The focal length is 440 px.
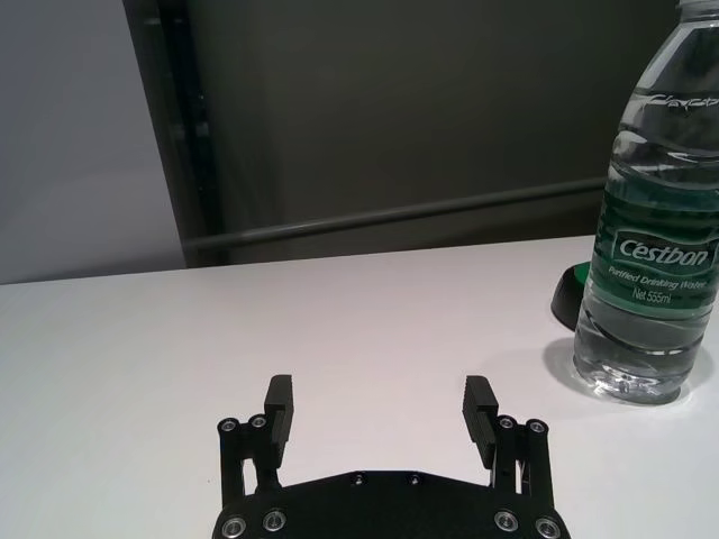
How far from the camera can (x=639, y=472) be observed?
0.215m

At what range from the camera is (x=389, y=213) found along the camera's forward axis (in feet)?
2.665

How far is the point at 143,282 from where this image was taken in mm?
474

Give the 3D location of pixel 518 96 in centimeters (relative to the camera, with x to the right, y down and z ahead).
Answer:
(32.3, -34.4, 86.9)

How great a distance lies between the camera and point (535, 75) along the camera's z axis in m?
0.860

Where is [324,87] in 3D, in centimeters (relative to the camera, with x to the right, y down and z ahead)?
(-5.7, -32.9, 79.3)

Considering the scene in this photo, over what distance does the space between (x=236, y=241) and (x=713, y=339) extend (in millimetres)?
685

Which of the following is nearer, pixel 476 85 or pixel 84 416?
pixel 84 416

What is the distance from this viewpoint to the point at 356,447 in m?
0.245

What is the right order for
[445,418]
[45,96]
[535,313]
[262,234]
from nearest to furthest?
[445,418]
[535,313]
[45,96]
[262,234]

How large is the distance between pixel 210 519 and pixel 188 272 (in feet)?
1.064

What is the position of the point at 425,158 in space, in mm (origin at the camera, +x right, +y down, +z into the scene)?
(140, -222, 887)

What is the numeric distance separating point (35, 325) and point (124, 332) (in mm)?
98

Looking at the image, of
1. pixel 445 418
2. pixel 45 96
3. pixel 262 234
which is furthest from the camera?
pixel 262 234

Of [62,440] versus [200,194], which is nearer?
[62,440]

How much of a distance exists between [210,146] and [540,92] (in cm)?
65.3

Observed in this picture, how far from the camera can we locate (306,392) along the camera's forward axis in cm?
29.2

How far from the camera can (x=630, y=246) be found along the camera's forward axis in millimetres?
226

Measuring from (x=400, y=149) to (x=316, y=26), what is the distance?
0.877 feet

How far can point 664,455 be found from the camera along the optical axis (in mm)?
223

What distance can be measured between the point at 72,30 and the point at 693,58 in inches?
19.82

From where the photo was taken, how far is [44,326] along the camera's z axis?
1.314ft
